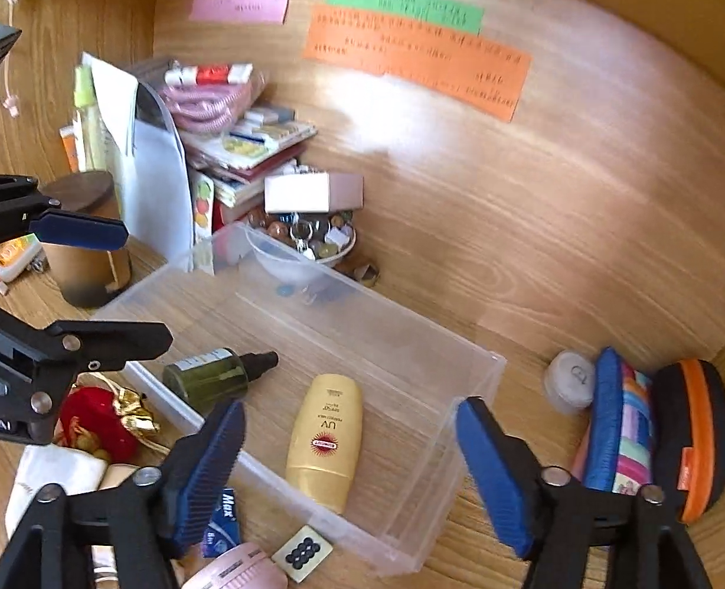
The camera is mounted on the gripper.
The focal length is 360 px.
Is the point at (515,529) or is the blue box at (222,522) the farther one from the camera? Answer in a sentence.
I think the blue box at (222,522).
Is the point at (645,319) or is the point at (248,60) the farther one from the camera? Answer in a sentence.
I think the point at (248,60).
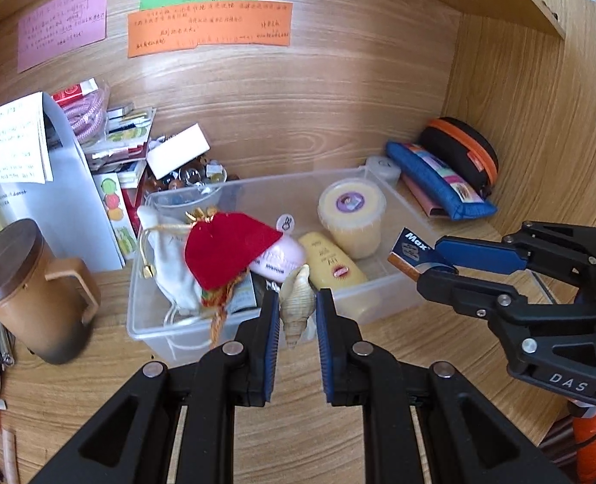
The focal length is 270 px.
Is the cream spiral seashell at (297,302) or is the point at (398,294) the farther one from the camera? Answer in a sentence.
I think the point at (398,294).
Is the red pouch at (224,249) or is the black-orange case at (463,151) the farther one from the camera? Answer in a sentence.
I think the black-orange case.
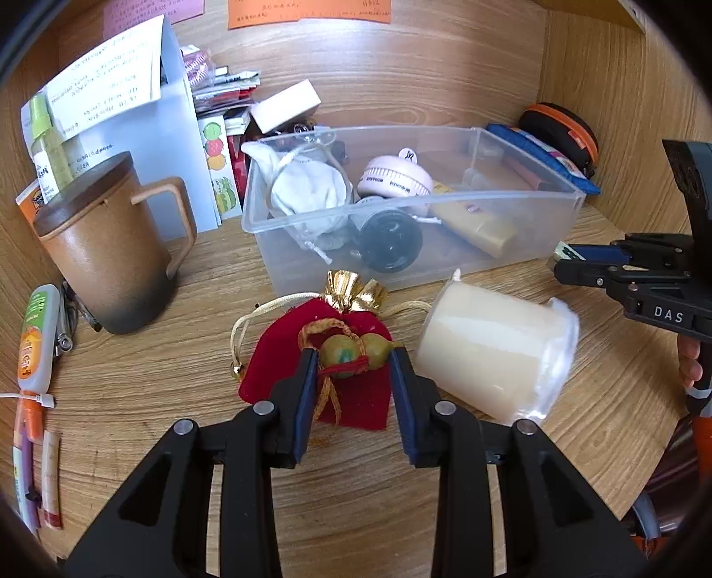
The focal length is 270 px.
Is the bin at (512,196) or is the red velvet pouch at (279,352) the farther one from the camera? Answer in a sentence.
I think the bin.
Is the cream tub at (494,351) or is the point at (589,311) the farther one from the camera? Answer in a sentence.
I think the point at (589,311).
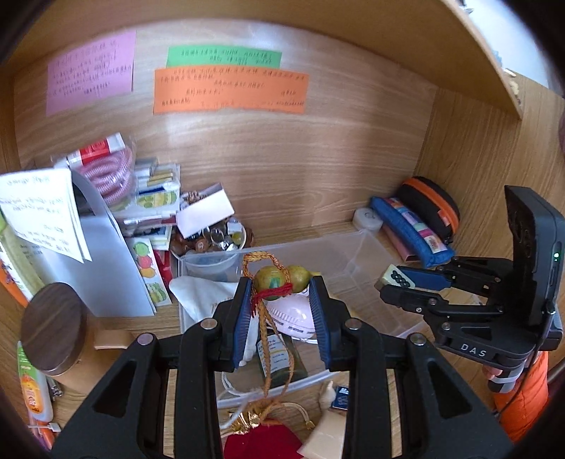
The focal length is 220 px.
Is the small green-yellow gourd charm at (283,278) or is the point at (144,120) the farther one from the camera? Answer in a sentence.
I think the point at (144,120).
Is the point at (310,131) or is the point at (240,296) the farther one from the camera? Answer in a sentence.
I think the point at (310,131).
